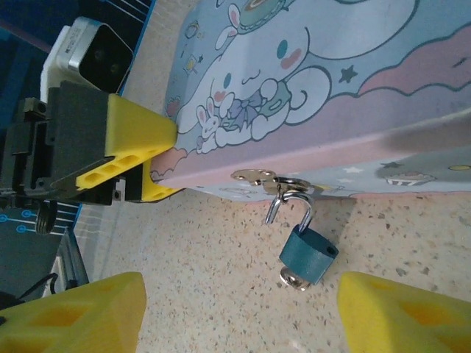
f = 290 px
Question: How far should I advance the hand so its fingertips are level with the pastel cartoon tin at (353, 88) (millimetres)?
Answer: 18 mm

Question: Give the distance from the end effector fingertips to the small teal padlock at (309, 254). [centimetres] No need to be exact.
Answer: 6 cm

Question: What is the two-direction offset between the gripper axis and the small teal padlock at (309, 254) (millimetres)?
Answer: 34 mm right, 23 mm down

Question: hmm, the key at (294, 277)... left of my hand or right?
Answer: right

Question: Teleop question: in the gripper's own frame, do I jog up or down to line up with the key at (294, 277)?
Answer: down

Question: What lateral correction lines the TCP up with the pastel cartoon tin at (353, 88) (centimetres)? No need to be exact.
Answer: 3 cm right

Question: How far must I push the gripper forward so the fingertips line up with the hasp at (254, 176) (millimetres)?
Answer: 42 mm

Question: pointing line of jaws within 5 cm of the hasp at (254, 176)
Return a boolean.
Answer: true

